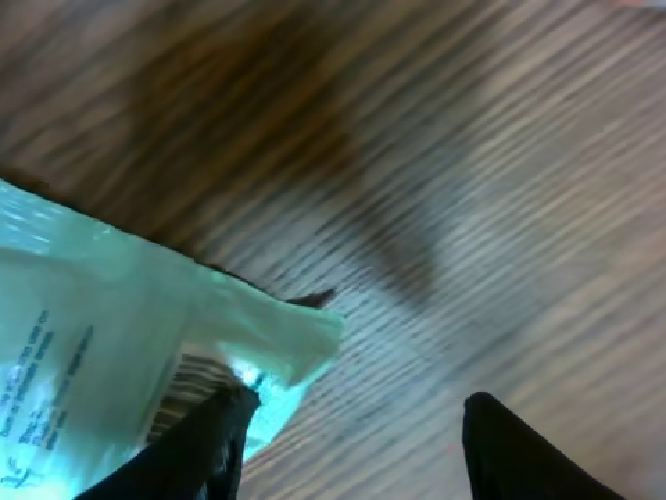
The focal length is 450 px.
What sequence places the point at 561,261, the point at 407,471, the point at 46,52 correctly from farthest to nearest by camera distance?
the point at 407,471 > the point at 561,261 > the point at 46,52

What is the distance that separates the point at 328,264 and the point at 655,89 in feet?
0.27

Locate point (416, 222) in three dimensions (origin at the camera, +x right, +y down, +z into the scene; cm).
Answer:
(1.9, -0.6, 10.0)

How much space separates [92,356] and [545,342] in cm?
11.1

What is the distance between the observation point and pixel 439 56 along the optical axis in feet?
0.28

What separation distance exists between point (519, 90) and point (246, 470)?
0.12m

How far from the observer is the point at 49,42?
0.250ft

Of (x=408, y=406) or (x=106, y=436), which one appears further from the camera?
(x=408, y=406)

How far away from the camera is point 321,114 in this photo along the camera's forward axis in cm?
8.7

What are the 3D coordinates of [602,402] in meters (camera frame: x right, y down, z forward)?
(0.085, 0.048, 0.136)

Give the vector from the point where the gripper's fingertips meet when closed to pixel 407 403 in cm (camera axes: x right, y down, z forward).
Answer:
(1.6, 0.8, 3.0)

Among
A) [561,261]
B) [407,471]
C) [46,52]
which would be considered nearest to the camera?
[46,52]

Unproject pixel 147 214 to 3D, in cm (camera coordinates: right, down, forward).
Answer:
(-3.7, -0.7, 9.2)

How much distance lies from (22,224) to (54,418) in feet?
0.12

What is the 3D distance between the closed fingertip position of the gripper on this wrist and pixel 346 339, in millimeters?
21

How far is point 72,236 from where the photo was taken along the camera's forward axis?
0.09 metres

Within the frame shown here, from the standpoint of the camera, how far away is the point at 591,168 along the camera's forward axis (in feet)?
0.33

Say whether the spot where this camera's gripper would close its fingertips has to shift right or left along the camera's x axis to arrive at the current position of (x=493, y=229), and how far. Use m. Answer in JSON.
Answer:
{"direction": "right", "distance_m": 0.033}

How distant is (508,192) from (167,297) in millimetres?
76

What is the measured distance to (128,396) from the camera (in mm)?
89

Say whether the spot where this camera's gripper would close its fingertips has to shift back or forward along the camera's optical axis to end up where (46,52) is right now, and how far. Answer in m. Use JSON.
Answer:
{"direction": "back", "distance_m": 0.018}

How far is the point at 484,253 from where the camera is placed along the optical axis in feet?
0.35

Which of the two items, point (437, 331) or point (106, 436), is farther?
point (437, 331)

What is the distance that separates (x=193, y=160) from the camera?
8.8 centimetres

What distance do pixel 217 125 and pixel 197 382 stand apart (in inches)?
2.01

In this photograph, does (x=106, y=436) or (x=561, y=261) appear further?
(x=561, y=261)

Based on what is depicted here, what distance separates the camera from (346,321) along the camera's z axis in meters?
0.11
